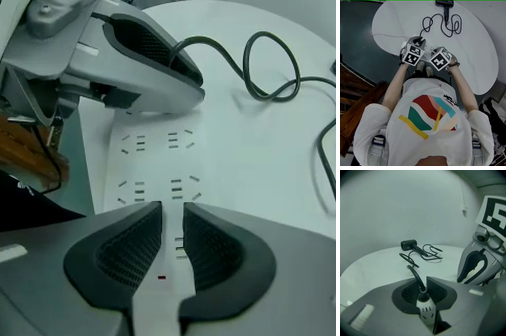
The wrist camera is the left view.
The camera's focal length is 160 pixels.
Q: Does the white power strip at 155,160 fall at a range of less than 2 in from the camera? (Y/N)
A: N
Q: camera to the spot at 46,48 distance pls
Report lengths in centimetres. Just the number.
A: 5.2
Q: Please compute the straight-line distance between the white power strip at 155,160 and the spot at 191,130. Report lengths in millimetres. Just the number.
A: 41
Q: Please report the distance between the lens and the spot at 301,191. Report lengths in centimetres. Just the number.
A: 13.6
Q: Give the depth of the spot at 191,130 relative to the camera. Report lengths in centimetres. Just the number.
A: 13.4
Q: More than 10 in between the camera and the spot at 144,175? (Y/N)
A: N
